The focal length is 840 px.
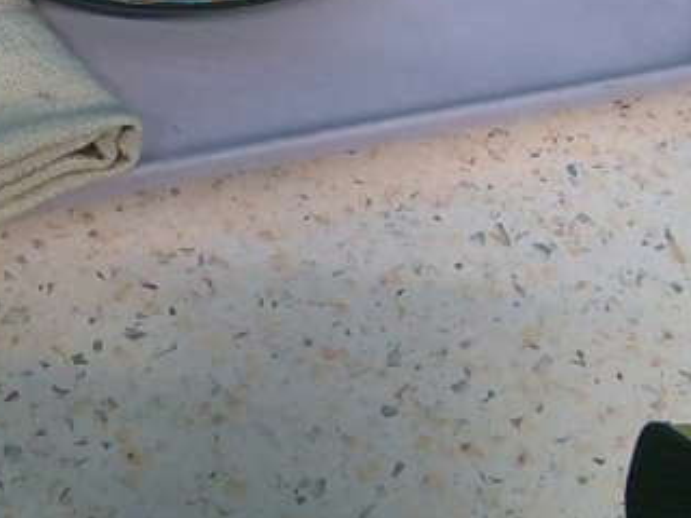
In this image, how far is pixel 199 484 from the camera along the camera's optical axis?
0.159m

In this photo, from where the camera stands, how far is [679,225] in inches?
8.36

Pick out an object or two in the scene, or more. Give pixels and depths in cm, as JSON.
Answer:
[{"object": "lilac tray", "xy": [558, 9], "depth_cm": 24.5}]

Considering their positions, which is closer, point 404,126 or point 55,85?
point 55,85

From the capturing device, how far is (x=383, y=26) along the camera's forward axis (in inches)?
8.99

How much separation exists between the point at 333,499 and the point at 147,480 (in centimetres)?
3.5

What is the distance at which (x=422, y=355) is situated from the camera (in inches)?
7.17

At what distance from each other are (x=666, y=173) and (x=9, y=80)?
0.159 meters

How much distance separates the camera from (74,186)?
6.67 inches

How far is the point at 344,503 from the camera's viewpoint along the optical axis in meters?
0.163

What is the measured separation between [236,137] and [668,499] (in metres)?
0.129

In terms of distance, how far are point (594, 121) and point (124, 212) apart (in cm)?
12.3

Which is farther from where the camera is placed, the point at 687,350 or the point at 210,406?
the point at 687,350

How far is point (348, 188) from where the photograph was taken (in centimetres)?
20.1

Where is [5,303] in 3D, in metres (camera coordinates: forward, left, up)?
(0.169, 0.071, -0.010)

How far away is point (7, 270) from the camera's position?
0.568ft

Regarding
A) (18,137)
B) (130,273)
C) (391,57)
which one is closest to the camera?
(18,137)

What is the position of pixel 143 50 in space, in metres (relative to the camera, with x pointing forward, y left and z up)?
(0.206, 0.051, 0.053)
